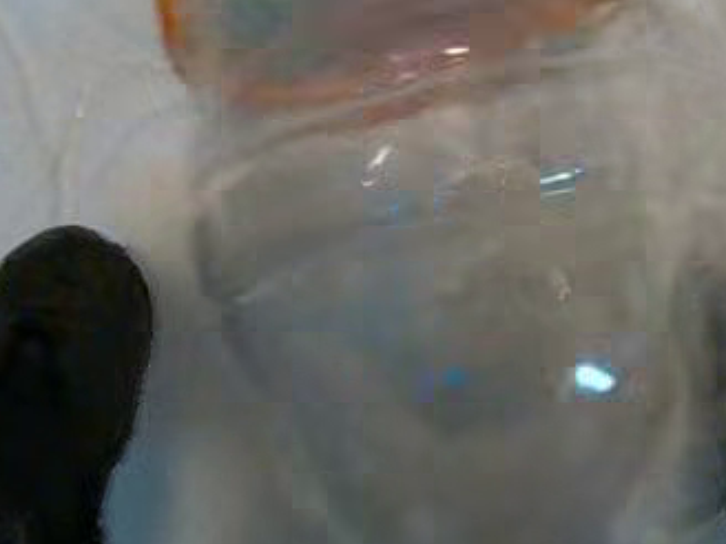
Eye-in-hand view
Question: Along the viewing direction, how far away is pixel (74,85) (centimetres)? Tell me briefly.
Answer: Roughly 11.0 centimeters.

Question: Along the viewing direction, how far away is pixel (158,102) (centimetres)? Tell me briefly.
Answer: Roughly 11.0 centimeters.

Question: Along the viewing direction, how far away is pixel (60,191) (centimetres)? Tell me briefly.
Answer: Roughly 10.8 centimeters.

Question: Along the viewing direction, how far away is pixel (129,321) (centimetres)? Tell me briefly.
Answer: Roughly 9.2 centimeters.

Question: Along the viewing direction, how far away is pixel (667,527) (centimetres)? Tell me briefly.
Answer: Roughly 8.1 centimeters.

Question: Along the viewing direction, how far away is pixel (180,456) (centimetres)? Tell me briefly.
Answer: Roughly 10.0 centimeters.

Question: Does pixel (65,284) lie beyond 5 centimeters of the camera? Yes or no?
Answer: Yes.

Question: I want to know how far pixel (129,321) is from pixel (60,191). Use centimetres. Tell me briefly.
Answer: Roughly 2.5 centimeters in a straight line.

